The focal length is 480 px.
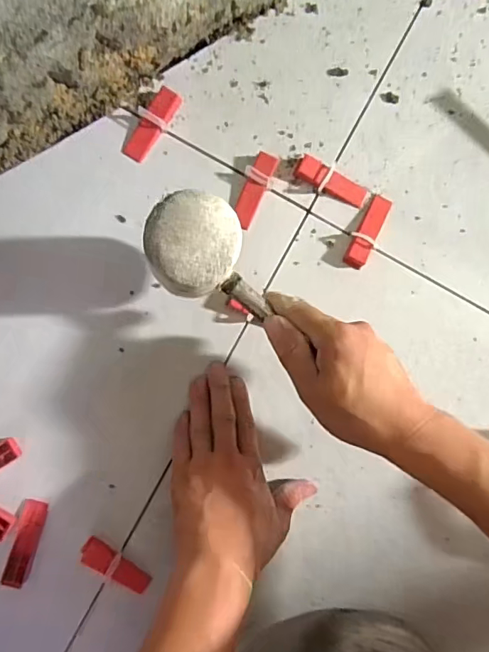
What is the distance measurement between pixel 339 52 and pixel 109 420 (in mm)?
423

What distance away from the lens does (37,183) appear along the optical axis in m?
0.462

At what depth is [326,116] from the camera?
474 millimetres

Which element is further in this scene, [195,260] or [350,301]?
[350,301]

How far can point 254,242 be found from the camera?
466mm

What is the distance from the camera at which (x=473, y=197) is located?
0.475 meters

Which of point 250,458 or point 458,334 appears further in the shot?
point 458,334

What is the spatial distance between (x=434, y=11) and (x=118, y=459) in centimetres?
54.0

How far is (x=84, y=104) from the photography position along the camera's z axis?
1.499 ft

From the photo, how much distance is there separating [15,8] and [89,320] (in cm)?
25.0

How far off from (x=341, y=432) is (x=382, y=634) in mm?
217

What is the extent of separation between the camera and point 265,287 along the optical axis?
464 mm

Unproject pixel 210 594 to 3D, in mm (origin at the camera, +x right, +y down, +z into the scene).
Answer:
(-24, 183, 328)

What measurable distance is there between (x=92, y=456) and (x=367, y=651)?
11.59 inches

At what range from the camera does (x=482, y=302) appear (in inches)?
18.59

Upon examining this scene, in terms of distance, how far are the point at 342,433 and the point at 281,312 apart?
9.8 cm

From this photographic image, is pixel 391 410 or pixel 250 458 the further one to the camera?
pixel 250 458

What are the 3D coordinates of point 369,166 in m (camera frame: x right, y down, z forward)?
(0.124, -0.157, 0.473)

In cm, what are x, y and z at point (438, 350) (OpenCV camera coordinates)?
(18.9, 2.4, 46.7)

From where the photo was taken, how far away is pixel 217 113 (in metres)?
0.468

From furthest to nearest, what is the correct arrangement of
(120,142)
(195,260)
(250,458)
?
1. (120,142)
2. (250,458)
3. (195,260)

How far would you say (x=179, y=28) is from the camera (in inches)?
16.78

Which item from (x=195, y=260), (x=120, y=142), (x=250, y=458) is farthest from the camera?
(x=120, y=142)
